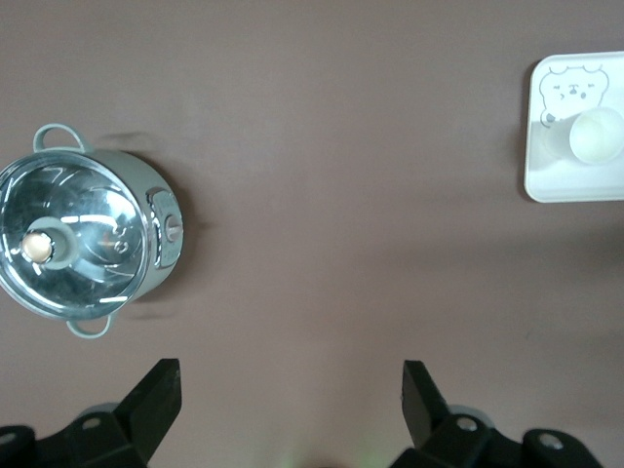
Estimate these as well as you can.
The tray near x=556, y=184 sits 60.4 cm from the camera.
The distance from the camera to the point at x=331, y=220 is 63.6 cm.
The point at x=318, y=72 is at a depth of 59.3 cm.
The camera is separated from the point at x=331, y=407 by 70.1 cm.
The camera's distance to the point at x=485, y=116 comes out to 59.4 cm.
